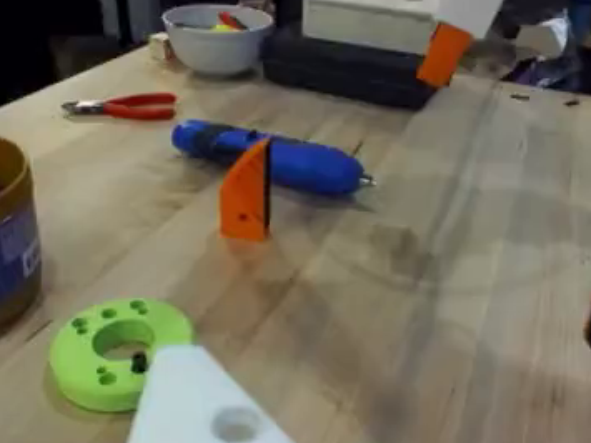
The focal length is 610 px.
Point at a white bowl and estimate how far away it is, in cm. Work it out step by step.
Location: (218, 54)
Edge pixels: (170, 40), (262, 40)
Size in pixels = 262 - 170 = 92 px
Actual size: about 12.1 cm
Depth = focal length * actual size / size in pixels = 610 * 12.1 / 92 = 80.2 cm
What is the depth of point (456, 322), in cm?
44.9
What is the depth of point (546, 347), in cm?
43.2
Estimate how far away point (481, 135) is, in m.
0.738
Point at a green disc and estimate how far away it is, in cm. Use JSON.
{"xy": [100, 382], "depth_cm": 36.0}
